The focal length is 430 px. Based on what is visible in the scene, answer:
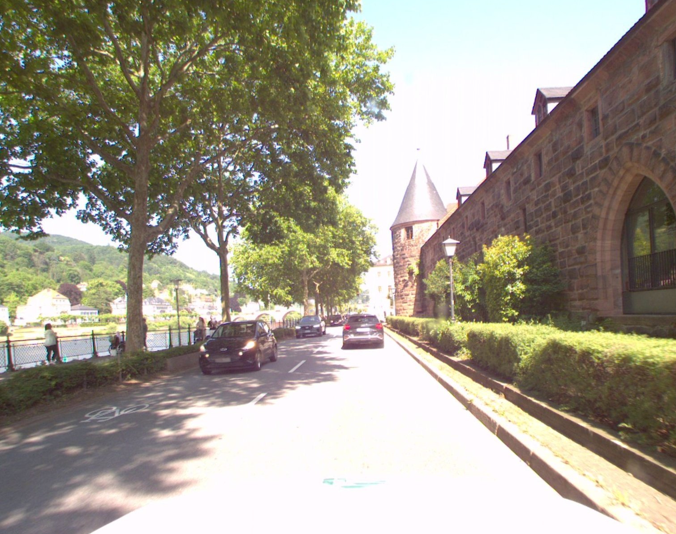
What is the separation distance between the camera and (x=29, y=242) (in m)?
21.0

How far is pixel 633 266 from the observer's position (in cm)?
1358

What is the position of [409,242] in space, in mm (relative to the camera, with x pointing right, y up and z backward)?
(8527, 2727, -51392)

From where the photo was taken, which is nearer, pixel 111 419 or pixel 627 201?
pixel 111 419

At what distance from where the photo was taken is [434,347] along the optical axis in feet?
44.1

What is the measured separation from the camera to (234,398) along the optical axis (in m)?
8.24

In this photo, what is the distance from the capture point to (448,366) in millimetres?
10176

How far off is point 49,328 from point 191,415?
1439 centimetres

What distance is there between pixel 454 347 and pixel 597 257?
7.14 meters

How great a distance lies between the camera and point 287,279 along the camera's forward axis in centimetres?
4960

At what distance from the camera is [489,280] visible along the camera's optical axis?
1940cm

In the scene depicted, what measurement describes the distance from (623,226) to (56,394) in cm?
1649

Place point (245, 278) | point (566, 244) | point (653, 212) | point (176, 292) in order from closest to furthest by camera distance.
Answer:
point (653, 212)
point (566, 244)
point (176, 292)
point (245, 278)

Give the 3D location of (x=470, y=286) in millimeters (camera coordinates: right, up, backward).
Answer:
(7949, -1223, -25736)

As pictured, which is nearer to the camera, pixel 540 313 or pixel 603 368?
pixel 603 368

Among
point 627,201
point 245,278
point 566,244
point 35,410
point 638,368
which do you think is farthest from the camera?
point 245,278

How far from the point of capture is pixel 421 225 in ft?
167

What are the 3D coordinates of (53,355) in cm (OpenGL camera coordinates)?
(-1142, -357, -1762)

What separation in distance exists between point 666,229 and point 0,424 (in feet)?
60.7

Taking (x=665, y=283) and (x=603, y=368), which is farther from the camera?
(x=665, y=283)

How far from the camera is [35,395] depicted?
26.1 ft

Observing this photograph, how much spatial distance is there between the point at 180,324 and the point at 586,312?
19.1 meters

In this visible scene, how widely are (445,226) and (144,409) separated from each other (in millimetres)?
33458
